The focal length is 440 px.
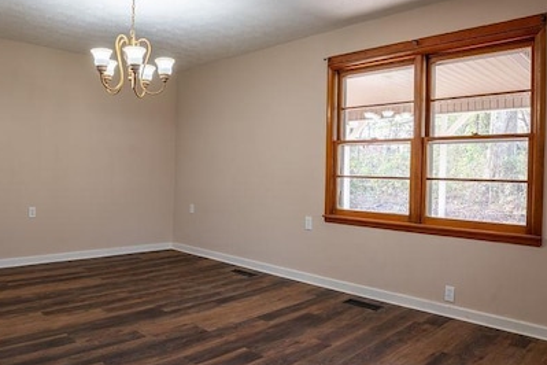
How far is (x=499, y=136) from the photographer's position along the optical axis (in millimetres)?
3441

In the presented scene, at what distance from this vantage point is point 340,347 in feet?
9.47

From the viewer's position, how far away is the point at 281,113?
4.85m

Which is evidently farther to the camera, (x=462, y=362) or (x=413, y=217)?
(x=413, y=217)

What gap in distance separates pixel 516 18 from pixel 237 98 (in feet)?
9.86

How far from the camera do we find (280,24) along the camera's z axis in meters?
4.19

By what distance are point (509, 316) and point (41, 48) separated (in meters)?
5.30

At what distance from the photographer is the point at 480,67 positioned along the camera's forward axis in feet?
11.8

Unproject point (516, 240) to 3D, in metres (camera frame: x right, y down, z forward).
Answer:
(1.74, 0.42, 3.30)

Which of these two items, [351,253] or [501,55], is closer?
[501,55]

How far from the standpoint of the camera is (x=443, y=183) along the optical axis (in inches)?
149

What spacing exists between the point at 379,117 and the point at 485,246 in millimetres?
1450

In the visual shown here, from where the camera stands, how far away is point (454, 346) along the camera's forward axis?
118 inches

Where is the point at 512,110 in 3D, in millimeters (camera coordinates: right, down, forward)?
(1788, -545, 3434)

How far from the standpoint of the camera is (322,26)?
14.1ft

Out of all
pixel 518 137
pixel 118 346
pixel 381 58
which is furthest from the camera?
pixel 381 58

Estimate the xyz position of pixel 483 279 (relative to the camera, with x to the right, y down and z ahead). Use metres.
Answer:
(1.58, 0.73, 3.46)

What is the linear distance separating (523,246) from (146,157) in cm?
448

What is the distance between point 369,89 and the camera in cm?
429

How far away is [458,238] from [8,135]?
183 inches

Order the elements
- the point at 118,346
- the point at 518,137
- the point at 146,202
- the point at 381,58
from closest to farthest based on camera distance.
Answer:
the point at 118,346
the point at 518,137
the point at 381,58
the point at 146,202

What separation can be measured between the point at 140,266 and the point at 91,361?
99.8 inches

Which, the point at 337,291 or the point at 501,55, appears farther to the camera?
the point at 337,291
